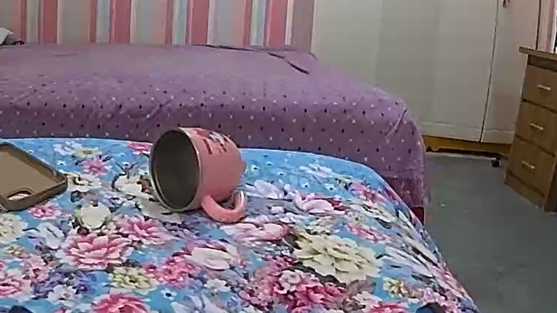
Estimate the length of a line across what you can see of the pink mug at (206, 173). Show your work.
Actual span ~ 9.4 cm
Edge pixels: (149, 161), (240, 181)
Apparent span = sqrt((240 - 149)**2 + (181 - 161)**2) = 93 px
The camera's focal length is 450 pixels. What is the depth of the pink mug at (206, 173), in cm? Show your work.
Depth = focal length * actual span / apparent span = 450 * 9.4 / 93 = 45.5 cm
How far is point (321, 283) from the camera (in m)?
0.32
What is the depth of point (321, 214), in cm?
42.1
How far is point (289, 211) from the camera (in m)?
0.43
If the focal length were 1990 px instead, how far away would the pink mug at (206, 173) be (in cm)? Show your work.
Depth = focal length * actual span / apparent span = 1990 * 9.4 / 93 = 201.1 cm
